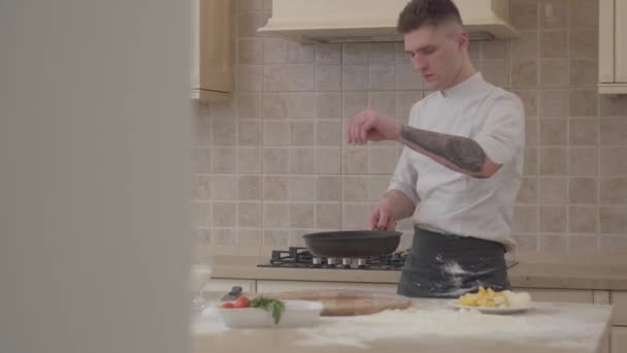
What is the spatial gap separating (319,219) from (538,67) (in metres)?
1.11

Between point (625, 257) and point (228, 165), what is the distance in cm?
170

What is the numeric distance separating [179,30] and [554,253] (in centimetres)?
396

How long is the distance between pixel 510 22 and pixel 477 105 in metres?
1.13

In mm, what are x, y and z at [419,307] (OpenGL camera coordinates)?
(281, -347, -2826)

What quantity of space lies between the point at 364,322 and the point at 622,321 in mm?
1455

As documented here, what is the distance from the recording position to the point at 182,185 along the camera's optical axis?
1.38ft

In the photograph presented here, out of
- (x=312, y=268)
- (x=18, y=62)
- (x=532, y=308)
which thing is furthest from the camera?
(x=312, y=268)

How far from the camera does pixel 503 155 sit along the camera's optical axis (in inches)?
120

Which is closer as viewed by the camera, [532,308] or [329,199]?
[532,308]

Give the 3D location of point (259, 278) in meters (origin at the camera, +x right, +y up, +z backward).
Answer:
(-0.20, -0.38, -4.00)

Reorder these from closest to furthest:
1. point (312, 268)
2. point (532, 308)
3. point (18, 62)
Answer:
point (18, 62)
point (532, 308)
point (312, 268)

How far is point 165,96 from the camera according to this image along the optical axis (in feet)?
1.35

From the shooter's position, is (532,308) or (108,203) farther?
(532,308)

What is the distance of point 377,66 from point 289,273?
102 cm

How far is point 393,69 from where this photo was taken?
4.43 meters

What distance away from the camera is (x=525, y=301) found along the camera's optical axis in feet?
8.77

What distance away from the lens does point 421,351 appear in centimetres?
215

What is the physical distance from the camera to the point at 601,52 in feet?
12.4

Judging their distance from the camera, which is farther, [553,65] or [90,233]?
[553,65]

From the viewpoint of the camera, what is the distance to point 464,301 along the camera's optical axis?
2.73 m

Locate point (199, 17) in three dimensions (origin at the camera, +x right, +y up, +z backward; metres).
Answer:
(-0.46, 0.64, -4.29)

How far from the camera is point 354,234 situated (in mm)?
3248
